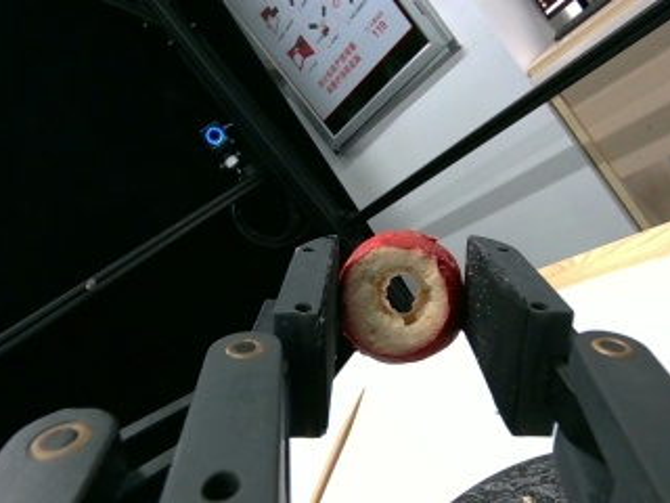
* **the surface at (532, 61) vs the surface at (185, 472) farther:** surface at (532, 61)
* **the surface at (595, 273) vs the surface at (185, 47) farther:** surface at (185, 47)
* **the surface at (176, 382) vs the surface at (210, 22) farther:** surface at (210, 22)
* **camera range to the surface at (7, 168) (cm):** 111.3
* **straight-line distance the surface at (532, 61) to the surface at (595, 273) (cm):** 118.7
